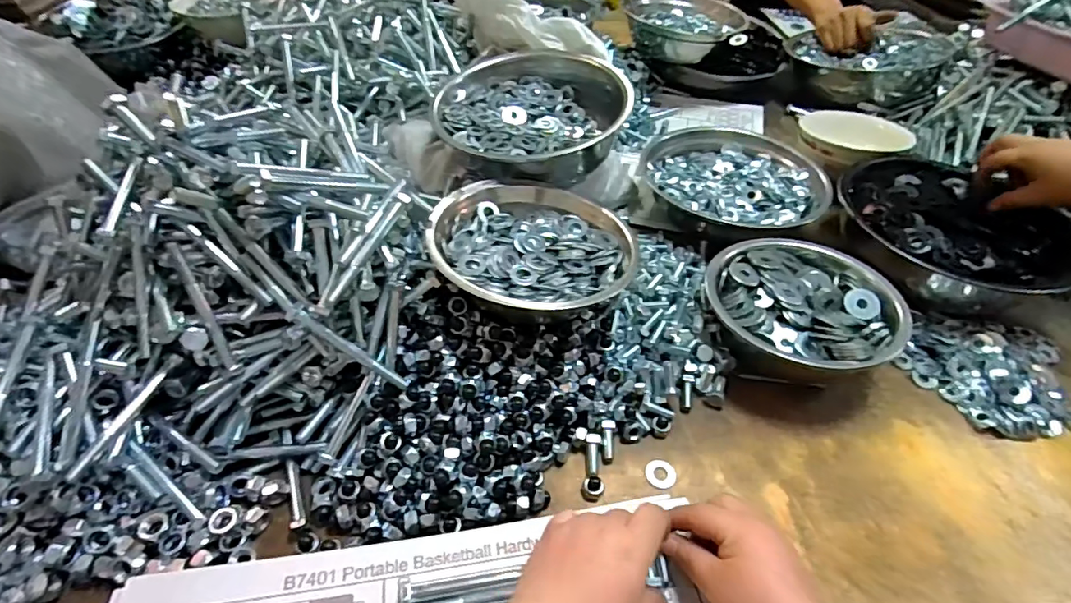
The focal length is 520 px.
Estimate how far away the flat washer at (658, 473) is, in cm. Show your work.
Endpoints: (644, 474), (677, 474)
Actual size ≈ 2.7 cm
Size in the image = 677 − 644 = 33 px
Distance from the camera = focal length × actual size ÷ size in the image = 520 × 2.7 ÷ 33 = 42.5 cm
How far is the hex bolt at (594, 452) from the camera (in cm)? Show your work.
Endpoints: (593, 433), (593, 477)
Actual size ≈ 3.6 cm
Size in the image = 477 − 433 = 44 px
Distance from the camera = focal length × actual size ÷ size in the image = 520 × 3.6 ÷ 44 = 42.5 cm
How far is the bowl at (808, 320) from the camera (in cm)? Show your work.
Endpoints: (702, 292), (911, 334)
Actual size ≈ 20.7 cm
Size in the image = √((911 − 702)² + (334 − 292)²) = 213 px
Distance from the camera = focal length × actual size ÷ size in the image = 520 × 20.7 ÷ 213 = 50.5 cm
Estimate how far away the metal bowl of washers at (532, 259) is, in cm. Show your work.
Endpoints: (424, 241), (640, 263)
Actual size ≈ 19.8 cm
Size in the image = √((640 − 424)² + (263 − 241)²) = 217 px
Distance from the camera = focal length × actual size ÷ size in the image = 520 × 19.8 ÷ 217 = 47.4 cm
